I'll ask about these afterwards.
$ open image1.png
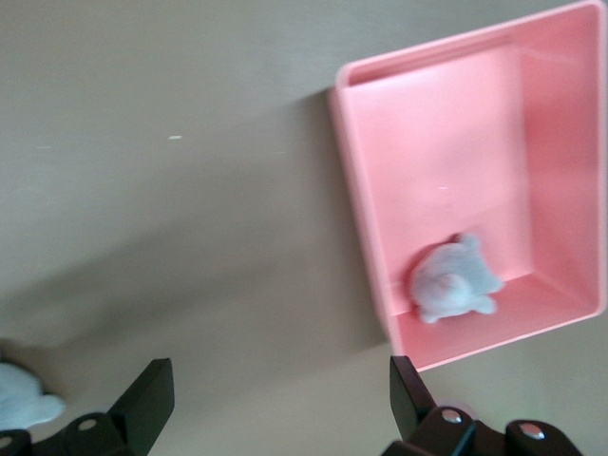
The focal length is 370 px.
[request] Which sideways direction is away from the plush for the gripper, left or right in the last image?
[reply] left
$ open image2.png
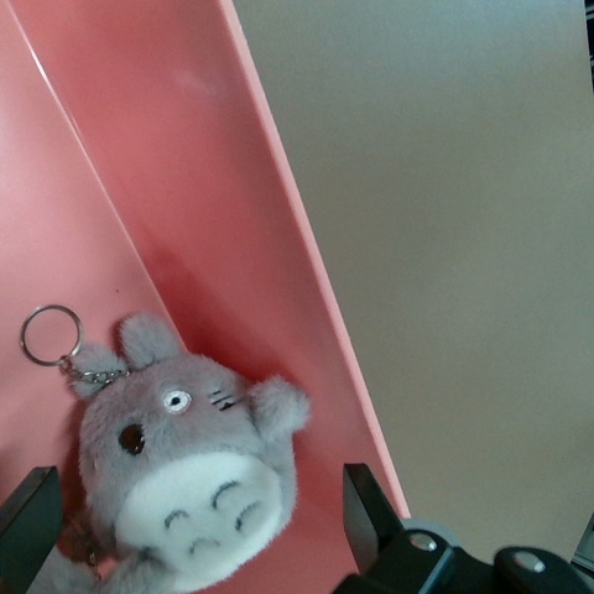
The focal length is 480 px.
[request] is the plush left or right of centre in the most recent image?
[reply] left
